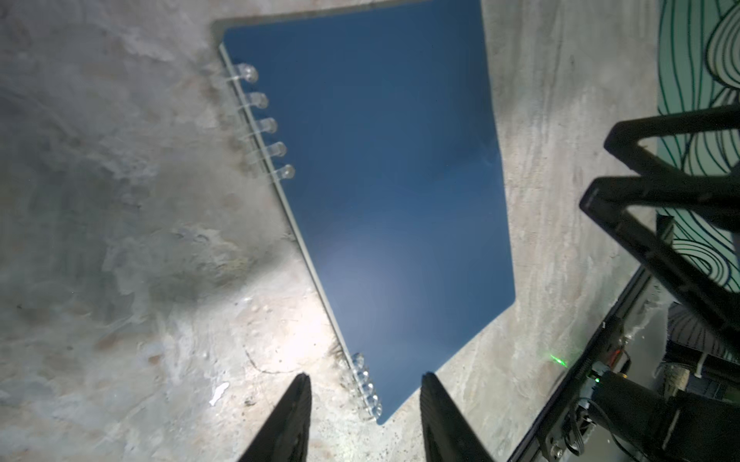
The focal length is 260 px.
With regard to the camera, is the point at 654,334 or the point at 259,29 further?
the point at 654,334

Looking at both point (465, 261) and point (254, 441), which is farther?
point (465, 261)

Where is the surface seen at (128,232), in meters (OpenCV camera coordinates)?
(-0.095, -0.001, 0.104)

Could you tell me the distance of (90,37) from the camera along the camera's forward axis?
9.1 cm

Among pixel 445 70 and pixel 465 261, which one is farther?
pixel 465 261

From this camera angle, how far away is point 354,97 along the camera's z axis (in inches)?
5.49

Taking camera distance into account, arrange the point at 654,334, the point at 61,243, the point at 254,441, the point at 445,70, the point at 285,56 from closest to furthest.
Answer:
the point at 254,441, the point at 61,243, the point at 285,56, the point at 445,70, the point at 654,334

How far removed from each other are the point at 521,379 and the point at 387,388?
0.179 m

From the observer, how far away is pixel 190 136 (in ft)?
0.358

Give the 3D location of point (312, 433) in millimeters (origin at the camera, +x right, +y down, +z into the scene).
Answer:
(-32, 114, 159)

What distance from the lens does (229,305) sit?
126mm

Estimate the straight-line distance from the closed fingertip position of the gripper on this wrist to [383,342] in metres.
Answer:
0.083

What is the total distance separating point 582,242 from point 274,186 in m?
0.337

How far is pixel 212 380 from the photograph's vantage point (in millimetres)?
127

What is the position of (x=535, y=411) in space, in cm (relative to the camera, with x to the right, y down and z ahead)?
(19.7, 19.2, 29.9)

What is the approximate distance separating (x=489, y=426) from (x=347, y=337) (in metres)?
0.202

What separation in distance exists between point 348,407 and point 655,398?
1.209ft

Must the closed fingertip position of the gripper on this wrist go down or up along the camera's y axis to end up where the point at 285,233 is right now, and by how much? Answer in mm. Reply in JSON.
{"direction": "up", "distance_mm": 51}

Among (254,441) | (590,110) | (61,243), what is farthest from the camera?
(590,110)

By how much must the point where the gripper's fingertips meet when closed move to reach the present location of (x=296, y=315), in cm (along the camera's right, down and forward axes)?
(-3.8, -0.9, 4.8)

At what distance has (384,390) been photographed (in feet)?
0.596

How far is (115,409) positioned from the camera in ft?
0.362

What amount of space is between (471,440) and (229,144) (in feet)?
0.436

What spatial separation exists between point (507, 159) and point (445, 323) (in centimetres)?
13.3

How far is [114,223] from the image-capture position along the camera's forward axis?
0.333 ft

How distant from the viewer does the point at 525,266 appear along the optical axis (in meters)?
0.245

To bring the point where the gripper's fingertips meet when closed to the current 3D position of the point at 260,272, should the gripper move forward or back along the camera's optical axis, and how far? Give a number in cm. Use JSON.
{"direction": "forward", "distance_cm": 3.5}
